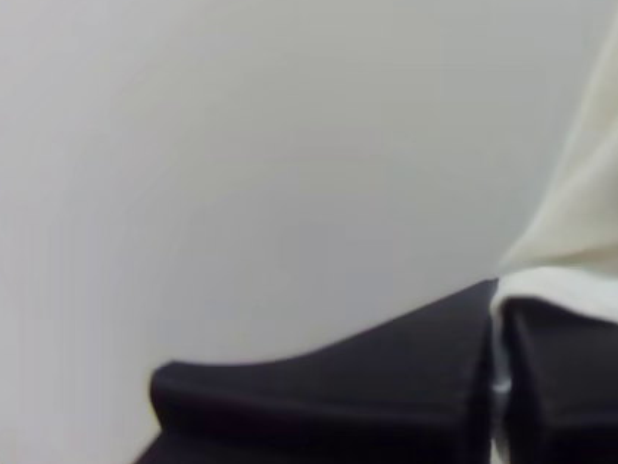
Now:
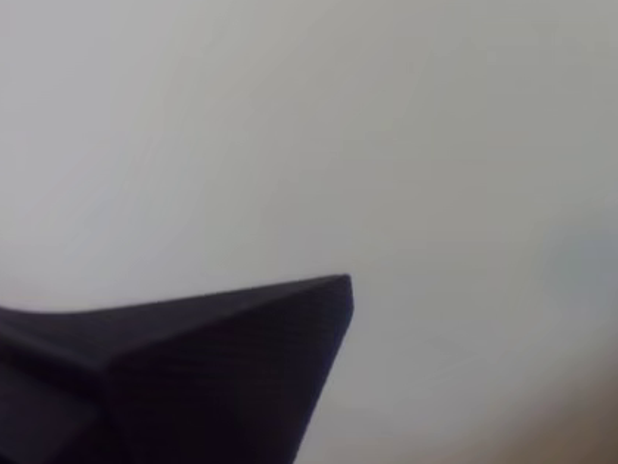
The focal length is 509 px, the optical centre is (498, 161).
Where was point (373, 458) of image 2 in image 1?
out of view
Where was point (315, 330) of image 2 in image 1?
on the gripper
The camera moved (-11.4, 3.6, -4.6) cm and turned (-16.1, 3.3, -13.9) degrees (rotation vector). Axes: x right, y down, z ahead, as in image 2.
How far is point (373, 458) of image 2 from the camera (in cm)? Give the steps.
Match in image 1: out of view, so can't triangulate
Depth by eye ≈ 46.2 cm
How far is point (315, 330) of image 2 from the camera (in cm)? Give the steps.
Match in image 1: it moves with the camera, so can't triangulate
Depth by eye ≈ 9.0 cm
